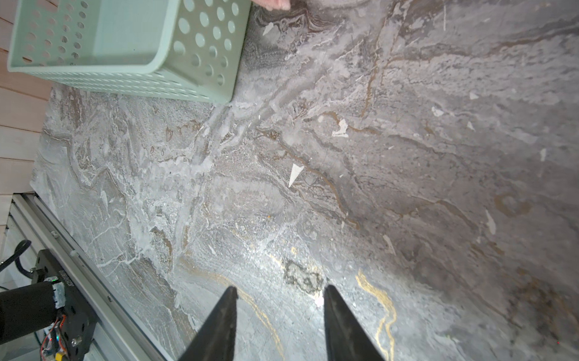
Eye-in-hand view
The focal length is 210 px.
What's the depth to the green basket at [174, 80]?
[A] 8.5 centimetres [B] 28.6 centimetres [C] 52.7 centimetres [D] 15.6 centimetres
D
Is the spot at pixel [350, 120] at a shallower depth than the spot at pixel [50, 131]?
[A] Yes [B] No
A
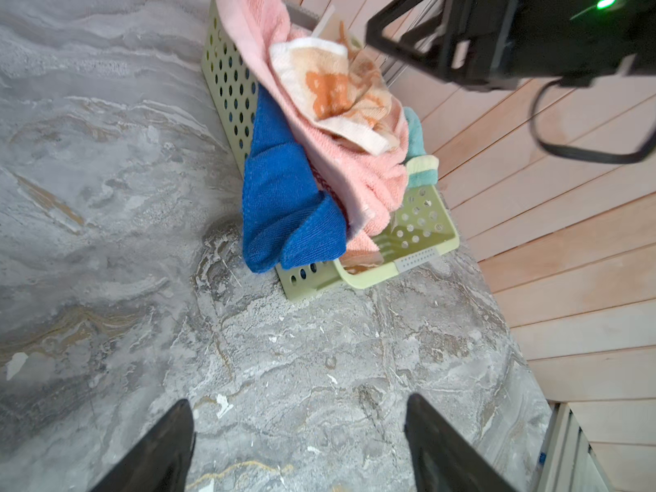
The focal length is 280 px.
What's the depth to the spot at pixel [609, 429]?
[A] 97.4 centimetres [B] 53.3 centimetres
B
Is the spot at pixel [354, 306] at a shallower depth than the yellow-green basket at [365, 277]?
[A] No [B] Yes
A
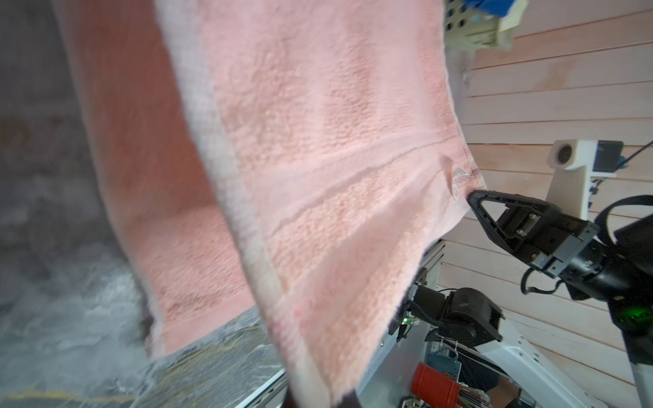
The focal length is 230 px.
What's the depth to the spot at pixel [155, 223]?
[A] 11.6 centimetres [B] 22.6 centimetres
A
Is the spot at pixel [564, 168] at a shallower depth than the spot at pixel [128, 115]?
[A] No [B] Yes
A
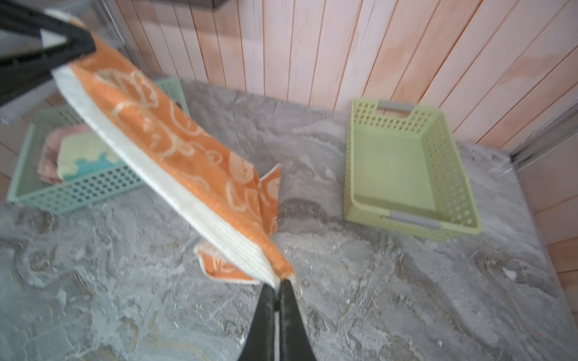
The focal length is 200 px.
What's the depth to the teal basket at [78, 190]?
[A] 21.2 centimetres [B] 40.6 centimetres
B
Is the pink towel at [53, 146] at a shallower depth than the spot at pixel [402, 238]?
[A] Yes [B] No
B
